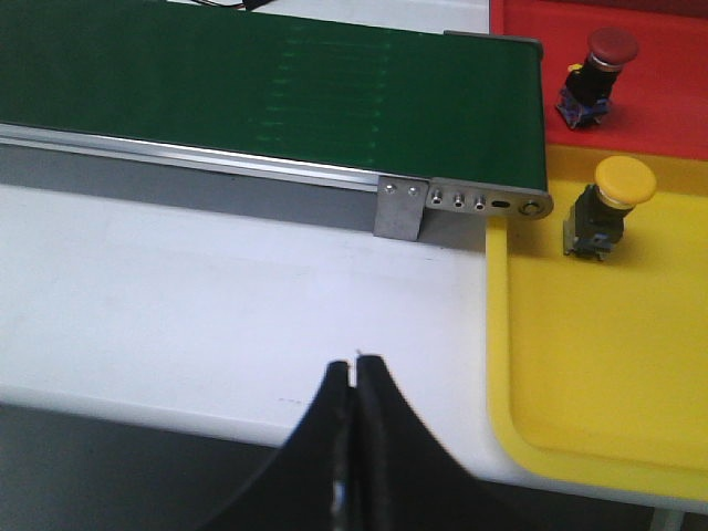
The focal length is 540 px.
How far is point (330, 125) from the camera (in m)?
0.38
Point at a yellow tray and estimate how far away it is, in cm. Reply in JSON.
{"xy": [599, 343], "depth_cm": 36.6}
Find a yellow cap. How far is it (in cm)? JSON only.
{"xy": [625, 179], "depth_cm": 34.6}
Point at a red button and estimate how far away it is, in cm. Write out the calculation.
Pixel: (613, 44)
Edge pixels: (589, 46), (637, 46)
Size in the image = 637 - 589 = 48 px
Actual size ≈ 3.6 cm
Distance = focal length · actual size / size in the image = 540 · 3.6 / 48 = 40.5 cm
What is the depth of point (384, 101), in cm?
39.2
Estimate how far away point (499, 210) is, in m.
0.36
